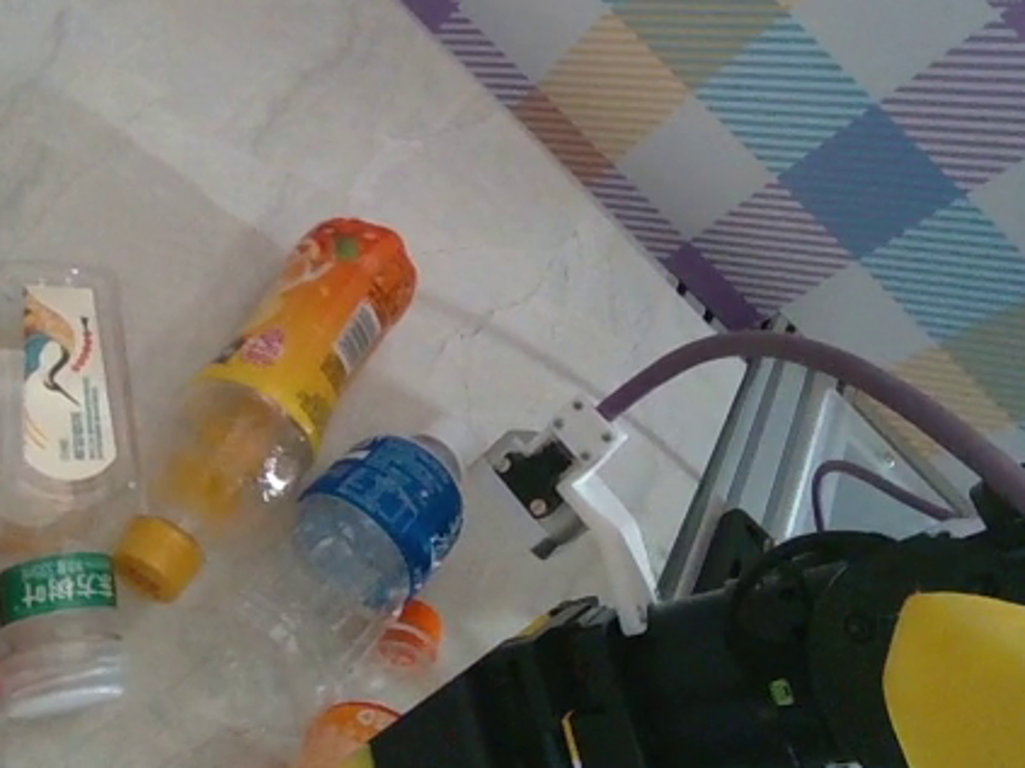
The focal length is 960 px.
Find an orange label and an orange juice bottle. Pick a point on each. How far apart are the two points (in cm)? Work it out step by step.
Orange label: at (350, 279), depth ≈ 44.5 cm
Orange juice bottle: at (258, 408), depth ≈ 38.9 cm
Gap in the image plane ≈ 6.3 cm
Depth gap = 44.5 − 38.9 = 5.6 cm
Distance = √(gap in the image plane² + depth gap²) = √(6.3² + 5.6²) = 8.4 cm
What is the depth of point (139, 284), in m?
0.455
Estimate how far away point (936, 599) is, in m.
0.086
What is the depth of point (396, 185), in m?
0.589
